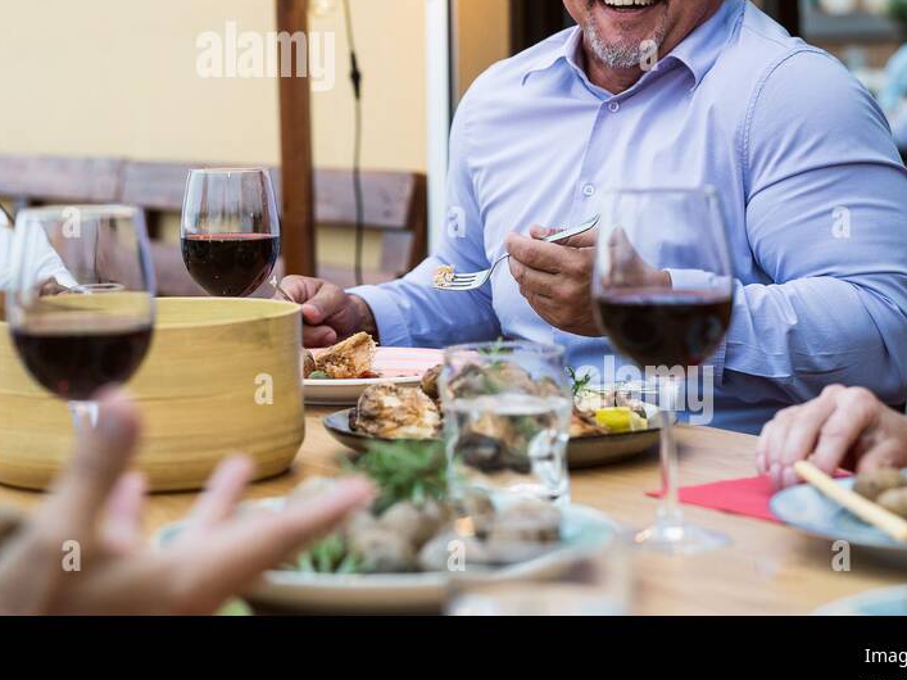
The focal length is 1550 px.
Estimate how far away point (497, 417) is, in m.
1.19
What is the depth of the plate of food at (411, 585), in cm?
93.3
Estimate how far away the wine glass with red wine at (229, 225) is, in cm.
172.1
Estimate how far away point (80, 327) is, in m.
1.06
